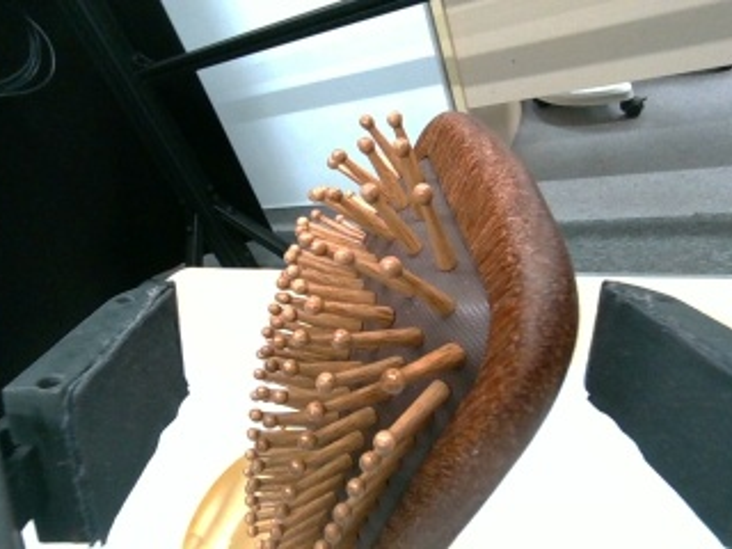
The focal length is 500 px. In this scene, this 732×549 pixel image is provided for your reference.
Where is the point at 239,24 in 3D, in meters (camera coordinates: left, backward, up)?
(0.344, -1.318, 0.677)

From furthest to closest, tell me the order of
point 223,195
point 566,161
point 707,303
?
point 566,161
point 223,195
point 707,303

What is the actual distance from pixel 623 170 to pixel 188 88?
120.6cm

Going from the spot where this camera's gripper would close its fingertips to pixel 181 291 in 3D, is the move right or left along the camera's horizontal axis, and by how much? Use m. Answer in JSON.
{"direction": "left", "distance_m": 0.195}

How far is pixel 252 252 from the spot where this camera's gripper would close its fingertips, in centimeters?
150.5

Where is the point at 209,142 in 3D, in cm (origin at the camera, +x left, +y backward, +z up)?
(42.5, -131.9, 35.6)

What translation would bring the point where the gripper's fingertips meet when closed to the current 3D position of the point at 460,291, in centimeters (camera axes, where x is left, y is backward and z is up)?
(-1.2, 3.7, 0.6)

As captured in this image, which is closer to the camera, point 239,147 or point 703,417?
point 703,417

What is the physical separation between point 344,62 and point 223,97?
451 mm

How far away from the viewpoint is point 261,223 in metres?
1.454

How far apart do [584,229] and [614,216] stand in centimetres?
8.5

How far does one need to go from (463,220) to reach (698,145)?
165.1cm

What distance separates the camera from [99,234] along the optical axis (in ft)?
4.351

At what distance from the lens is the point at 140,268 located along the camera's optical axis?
1444 millimetres

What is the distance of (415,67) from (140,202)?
856mm

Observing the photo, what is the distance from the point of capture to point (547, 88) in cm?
122.3

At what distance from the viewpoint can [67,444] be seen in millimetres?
64

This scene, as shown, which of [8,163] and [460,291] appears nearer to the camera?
[460,291]

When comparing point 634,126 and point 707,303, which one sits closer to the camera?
point 707,303

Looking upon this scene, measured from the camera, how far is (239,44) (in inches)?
41.70

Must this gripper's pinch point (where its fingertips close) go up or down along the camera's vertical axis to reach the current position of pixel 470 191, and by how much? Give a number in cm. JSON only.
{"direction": "up", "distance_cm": 2.3}

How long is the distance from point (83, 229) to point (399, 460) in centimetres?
144.4

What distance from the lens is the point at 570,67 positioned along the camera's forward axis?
1.171m

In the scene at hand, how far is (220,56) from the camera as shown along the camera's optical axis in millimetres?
1097

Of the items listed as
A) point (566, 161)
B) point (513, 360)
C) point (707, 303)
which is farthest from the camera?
point (566, 161)

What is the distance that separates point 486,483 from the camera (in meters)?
0.075

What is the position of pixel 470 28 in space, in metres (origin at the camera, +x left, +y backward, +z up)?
(-0.243, -1.180, 0.580)
